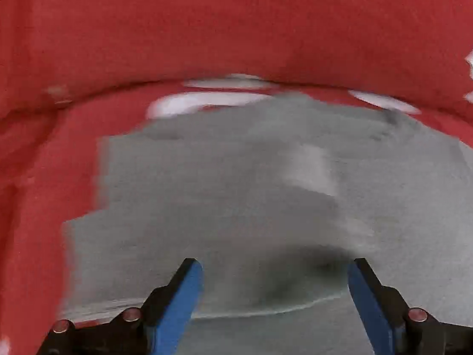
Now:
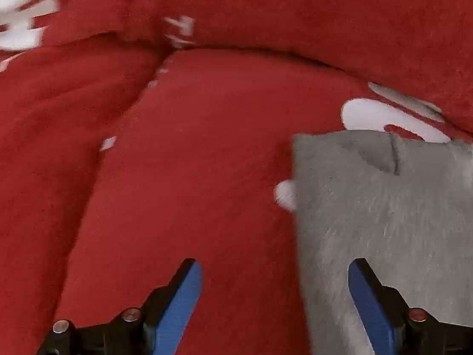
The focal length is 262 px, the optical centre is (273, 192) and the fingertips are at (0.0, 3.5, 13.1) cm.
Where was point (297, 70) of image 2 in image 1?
[141, 93]
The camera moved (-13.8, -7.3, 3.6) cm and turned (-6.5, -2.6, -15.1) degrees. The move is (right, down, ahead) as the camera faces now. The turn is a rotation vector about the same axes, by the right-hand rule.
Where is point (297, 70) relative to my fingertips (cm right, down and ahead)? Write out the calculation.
In image 1: (141, 93)
Lens distortion: too large to triangulate
Estimated depth ≈ 20.5 cm
Right of the camera ≈ 2.0 cm
Down from the camera ≈ -10.4 cm
Offset = (right, down, depth) - fingertips = (2.0, -10.4, 20.5) - (0.0, 3.5, 13.1) = (2.0, -13.9, 7.4) cm
Is that point where the fingertips would close? no
